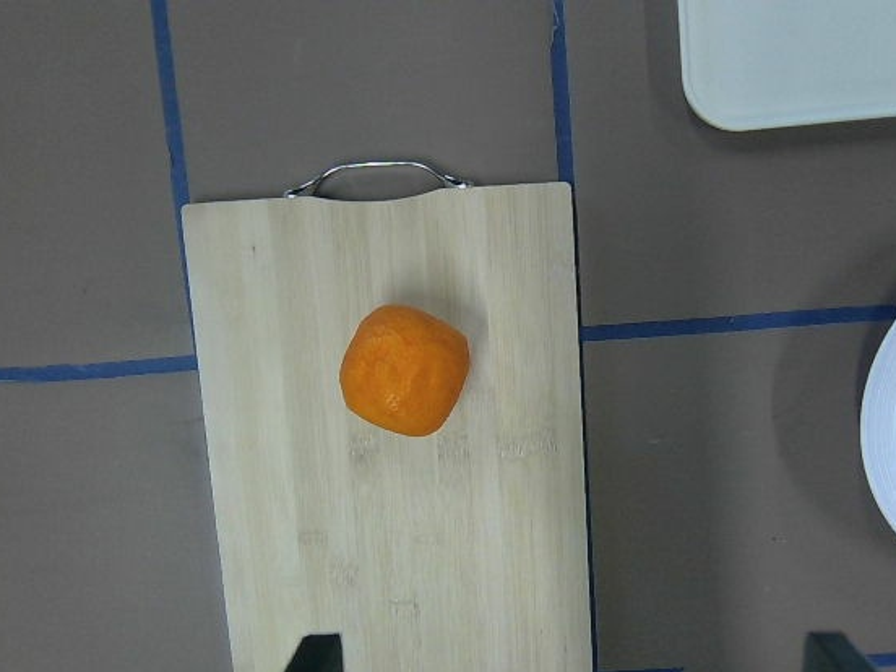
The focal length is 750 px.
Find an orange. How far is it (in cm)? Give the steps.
Pixel: (404, 369)
Edge pixels: (380, 427), (428, 314)
Size in pixels = sqrt((428 - 380)**2 + (427 - 314)**2) = 123 px
Physical size ~ 6.9 cm
Distance from the camera = focal length * physical size / size in pixels = 750 * 6.9 / 123 = 42.1 cm
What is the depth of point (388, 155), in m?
0.467
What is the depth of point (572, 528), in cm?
49.4
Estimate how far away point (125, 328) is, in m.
0.484
